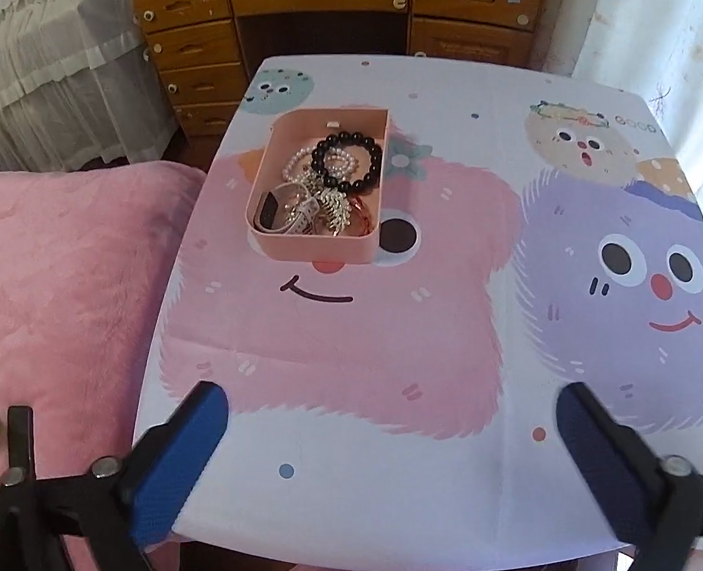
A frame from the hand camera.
**Question:** How far does the camera sit from the point at (444,363)? Answer in mm.
**Answer:** The depth of the point at (444,363) is 332 millimetres.

**Question:** How far does the camera sit from the point at (452,340)? Answer in mm.
**Answer:** The depth of the point at (452,340) is 341 millimetres.

**Question:** How far does the camera sit from the point at (463,476)? Answer in mm.
**Answer:** The depth of the point at (463,476) is 286 millimetres.

**Question:** How far does the camera sit from the point at (674,402)? Answer in mm.
**Answer:** The depth of the point at (674,402) is 284 millimetres.

**Question:** How far does the camera sit from the point at (425,245)? Answer in mm.
**Answer:** The depth of the point at (425,245) is 388 millimetres.

**Question:** How far does the camera sit from the point at (546,137)? Answer in mm.
**Answer:** The depth of the point at (546,137) is 451 millimetres.

**Question:** Quick one: depth of the point at (553,60)? Answer in mm.
**Answer:** The camera sees the point at (553,60) at a depth of 735 millimetres.

**Question:** Judging from the image, how far is the point at (444,363) from the point at (546,137)? Answer in mm.
**Answer:** The distance of the point at (444,363) from the point at (546,137) is about 346 millimetres.

